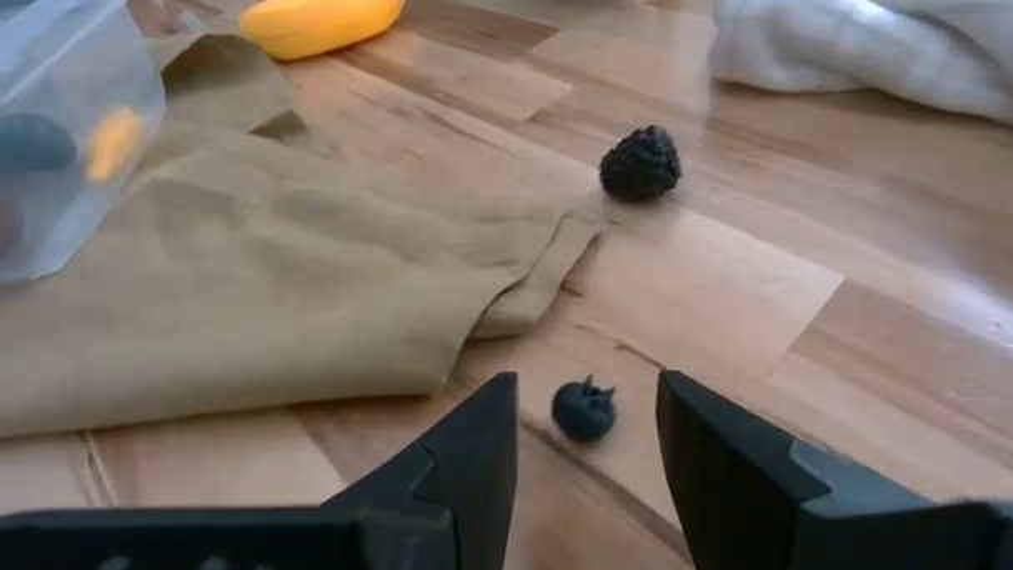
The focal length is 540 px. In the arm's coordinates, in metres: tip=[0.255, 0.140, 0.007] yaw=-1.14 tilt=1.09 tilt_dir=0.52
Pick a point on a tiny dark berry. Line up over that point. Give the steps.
Tiny dark berry: at (582, 409)
Spot straight below the gripper: (605, 442)
Offset right in the image ≈ -0.004 m
Offset up in the image ≈ 0.005 m
Image right, in the arm's axes = (cos(yaw), sin(yaw)) = (cos(-1.14), sin(-1.14)) = (0.418, -0.909)
Image up, in the arm's axes = (-sin(yaw), cos(yaw)) = (0.909, 0.418)
Move = offset right × image right + offset up × image up = -0.004 × (0.418, -0.909) + 0.005 × (0.909, 0.418) = (0.003, 0.006) m
Goal = tip + move = (0.255, 0.140) + (0.003, 0.006) = (0.258, 0.146) m
Length of the move = √(0.003² + 0.006²) = 0.007 m
Lined up before the move (within 0.02 m)? 0.007 < 0.02, so yes
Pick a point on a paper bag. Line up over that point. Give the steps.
Paper bag: at (250, 285)
Spot straight below the gripper: (605, 442)
Offset right in the image ≈ -0.114 m
Offset up in the image ≈ 0.064 m
Image right, in the arm's axes = (cos(yaw), sin(yaw)) = (cos(-1.14), sin(-1.14)) = (0.418, -0.909)
Image up, in the arm's axes = (-sin(yaw), cos(yaw)) = (0.909, 0.418)
Move = offset right × image right + offset up × image up = -0.114 × (0.418, -0.909) + 0.064 × (0.909, 0.418) = (0.011, 0.130) m
Goal = tip + move = (0.255, 0.140) + (0.011, 0.130) = (0.266, 0.270) m
Length of the move = √(0.011² + 0.130²) = 0.130 m
Lined up before the move (within 0.02 m)? 0.130 ≥ 0.02, so no
